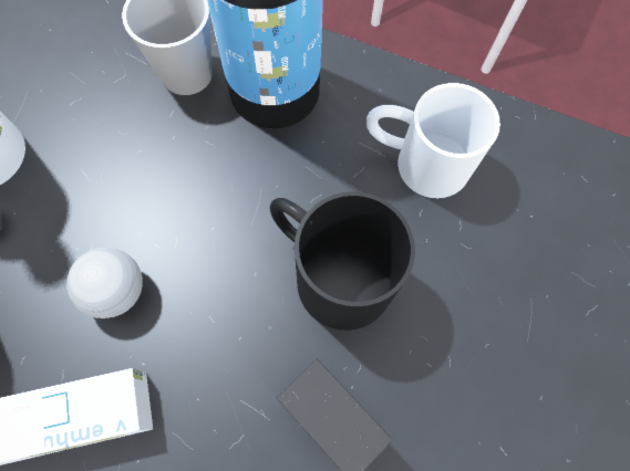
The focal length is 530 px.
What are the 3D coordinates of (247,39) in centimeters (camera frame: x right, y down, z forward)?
(-4.9, -14.4, 38.8)

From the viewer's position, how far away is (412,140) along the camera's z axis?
0.43 meters

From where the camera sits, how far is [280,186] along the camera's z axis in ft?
1.59

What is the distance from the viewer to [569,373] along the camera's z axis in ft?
1.42

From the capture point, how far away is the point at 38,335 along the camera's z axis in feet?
1.43

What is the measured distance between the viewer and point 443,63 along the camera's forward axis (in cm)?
166.0

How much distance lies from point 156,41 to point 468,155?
30.7 cm

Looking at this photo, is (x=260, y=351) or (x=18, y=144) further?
(x=18, y=144)

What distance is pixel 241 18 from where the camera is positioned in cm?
36.8

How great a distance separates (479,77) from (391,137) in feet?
4.30

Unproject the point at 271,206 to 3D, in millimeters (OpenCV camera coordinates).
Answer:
(-33, -22, 404)

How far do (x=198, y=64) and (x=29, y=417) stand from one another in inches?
12.51

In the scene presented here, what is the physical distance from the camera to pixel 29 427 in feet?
1.24

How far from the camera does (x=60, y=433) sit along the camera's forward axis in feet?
1.24

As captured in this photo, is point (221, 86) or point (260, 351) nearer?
point (260, 351)

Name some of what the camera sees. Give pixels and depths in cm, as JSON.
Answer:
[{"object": "cup", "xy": [168, 23], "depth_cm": 49.3}, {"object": "mug", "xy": [348, 255], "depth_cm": 45.9}, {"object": "ball", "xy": [104, 282], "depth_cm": 39.7}]

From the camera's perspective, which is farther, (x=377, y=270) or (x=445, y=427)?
(x=377, y=270)

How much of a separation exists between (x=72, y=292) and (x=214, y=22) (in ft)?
0.76
